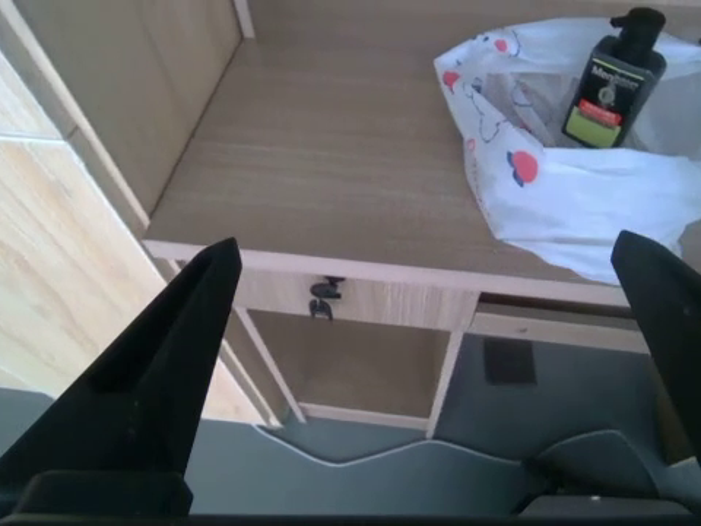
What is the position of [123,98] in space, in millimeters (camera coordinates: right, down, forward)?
(-183, -132, 406)

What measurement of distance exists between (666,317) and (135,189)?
42.7cm

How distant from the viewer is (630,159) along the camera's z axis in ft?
1.082

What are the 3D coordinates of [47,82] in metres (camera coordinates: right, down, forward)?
(-0.202, -0.120, 0.339)

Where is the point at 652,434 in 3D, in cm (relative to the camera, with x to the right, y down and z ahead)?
(62.1, 35.4, 96.3)

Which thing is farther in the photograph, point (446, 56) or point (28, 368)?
point (28, 368)

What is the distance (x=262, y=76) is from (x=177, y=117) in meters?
0.128

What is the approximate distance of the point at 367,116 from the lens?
526mm

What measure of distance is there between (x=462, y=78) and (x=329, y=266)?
0.203 metres

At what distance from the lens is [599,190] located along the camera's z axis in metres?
0.340

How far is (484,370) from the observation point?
106.3 cm

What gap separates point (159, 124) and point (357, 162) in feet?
0.610

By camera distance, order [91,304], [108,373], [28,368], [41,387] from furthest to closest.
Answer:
[41,387] → [28,368] → [91,304] → [108,373]

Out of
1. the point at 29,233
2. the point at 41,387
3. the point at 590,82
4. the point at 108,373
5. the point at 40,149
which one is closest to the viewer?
the point at 108,373

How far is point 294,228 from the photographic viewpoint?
44.3 centimetres

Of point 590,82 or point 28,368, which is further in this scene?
point 28,368

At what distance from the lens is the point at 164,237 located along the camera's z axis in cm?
44.7

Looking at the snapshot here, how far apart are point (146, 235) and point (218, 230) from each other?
6.5cm

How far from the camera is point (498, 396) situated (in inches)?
40.52

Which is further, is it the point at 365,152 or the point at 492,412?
the point at 492,412

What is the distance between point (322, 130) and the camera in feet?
1.690

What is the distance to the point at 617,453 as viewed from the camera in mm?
947

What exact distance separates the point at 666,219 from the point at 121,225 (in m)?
0.447
